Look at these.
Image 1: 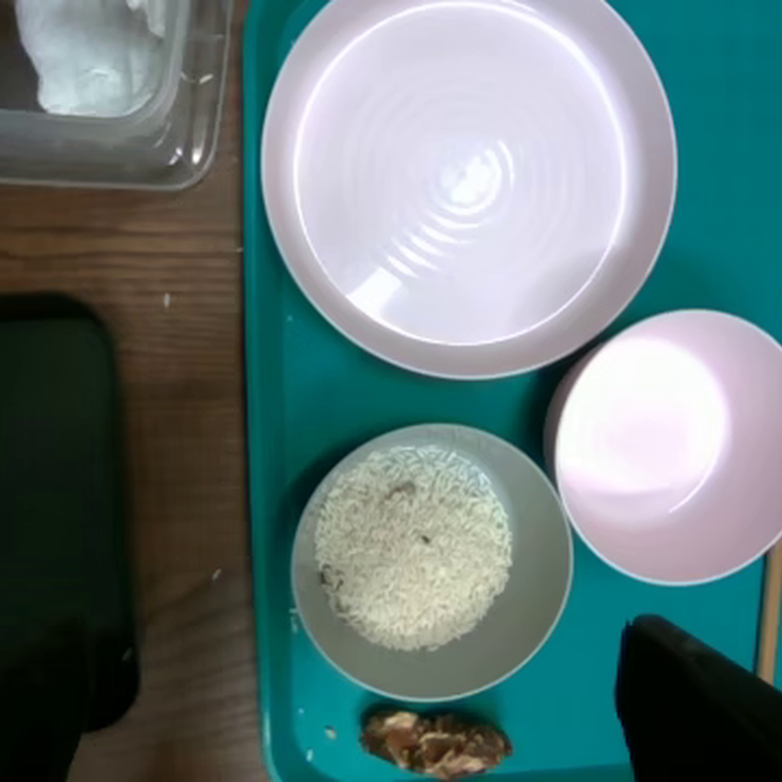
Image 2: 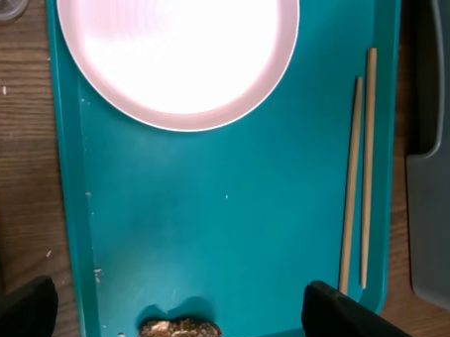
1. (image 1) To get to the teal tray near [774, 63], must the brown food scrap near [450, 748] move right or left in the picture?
right
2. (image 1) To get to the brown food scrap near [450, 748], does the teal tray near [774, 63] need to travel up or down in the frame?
down
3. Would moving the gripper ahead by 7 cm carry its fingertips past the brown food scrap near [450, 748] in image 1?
no
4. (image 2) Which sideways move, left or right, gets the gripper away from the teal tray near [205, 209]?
left
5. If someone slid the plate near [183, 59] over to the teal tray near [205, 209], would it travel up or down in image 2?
down
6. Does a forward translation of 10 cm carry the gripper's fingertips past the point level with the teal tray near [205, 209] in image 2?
no
